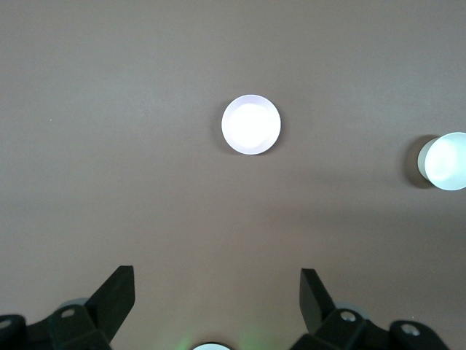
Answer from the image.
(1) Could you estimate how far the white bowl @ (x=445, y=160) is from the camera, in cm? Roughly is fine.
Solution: 60
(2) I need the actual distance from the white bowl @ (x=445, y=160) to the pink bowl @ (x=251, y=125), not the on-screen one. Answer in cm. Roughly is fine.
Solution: 42
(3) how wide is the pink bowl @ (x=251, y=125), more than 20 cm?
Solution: Nope.
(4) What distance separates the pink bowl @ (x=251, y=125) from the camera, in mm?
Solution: 609
